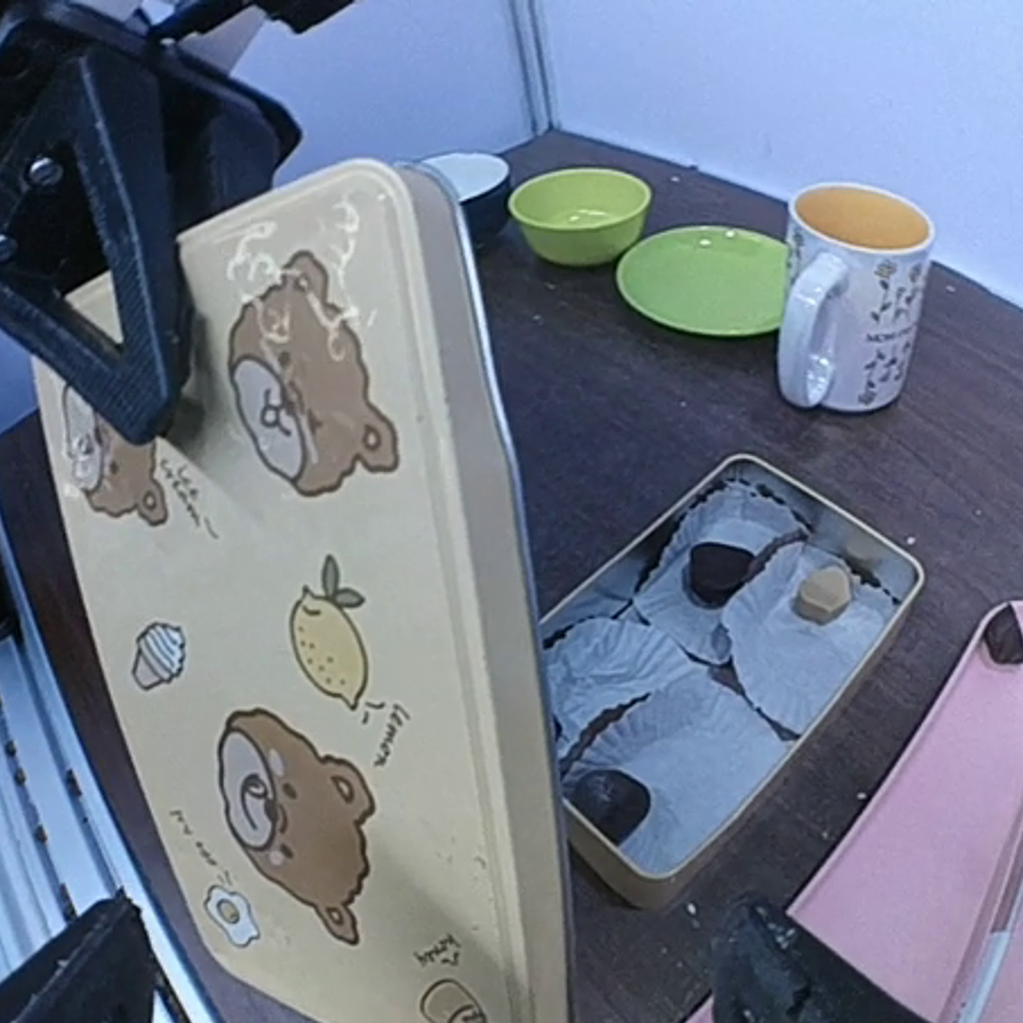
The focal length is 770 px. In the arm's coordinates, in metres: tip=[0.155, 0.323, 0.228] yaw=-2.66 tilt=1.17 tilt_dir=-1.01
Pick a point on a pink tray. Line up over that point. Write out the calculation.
Pink tray: pixel (893, 902)
Where the gripper would land: (484, 999)
Error right in the image ≈ 0.148 m
Error up in the image ≈ 0.034 m
Image right, in the arm's axes = (cos(yaw), sin(yaw)) = (cos(-2.66), sin(-2.66)) = (-0.886, -0.463)
Image up, in the arm's axes = (-sin(yaw), cos(yaw)) = (0.463, -0.886)
Move = error right × image right + error up × image up = 0.148 × (-0.886, -0.463) + 0.034 × (0.463, -0.886) = (-0.115, -0.099) m
Goal = tip + move = (0.155, 0.323) + (-0.115, -0.099) = (0.040, 0.224) m
Distance to move = √((-0.115)² + (-0.099)²) = 0.152 m
Lined up before the move (within 0.02 m)? 0.152 ≥ 0.02, so no
